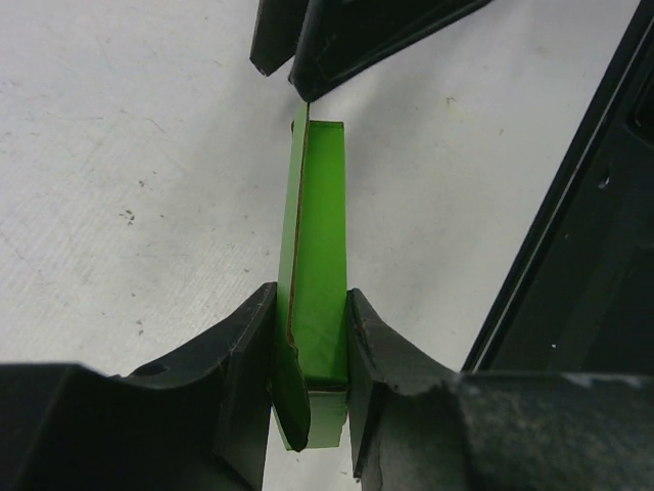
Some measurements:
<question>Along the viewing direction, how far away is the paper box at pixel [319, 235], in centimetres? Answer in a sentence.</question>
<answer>The paper box at pixel [319, 235] has a depth from the camera of 14.7 cm.</answer>
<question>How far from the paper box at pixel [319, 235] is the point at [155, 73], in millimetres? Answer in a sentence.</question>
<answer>From the point at [155, 73] to the paper box at pixel [319, 235] it is 240 mm.</answer>
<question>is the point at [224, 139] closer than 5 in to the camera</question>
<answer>No.</answer>
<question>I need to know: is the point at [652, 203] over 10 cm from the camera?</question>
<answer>Yes.</answer>
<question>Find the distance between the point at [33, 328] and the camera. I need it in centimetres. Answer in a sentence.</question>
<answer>The z-distance from the camera to the point at [33, 328] is 26.9 cm.</answer>
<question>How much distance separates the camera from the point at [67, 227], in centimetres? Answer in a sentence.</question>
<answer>The camera sees the point at [67, 227] at a depth of 28.1 cm.</answer>
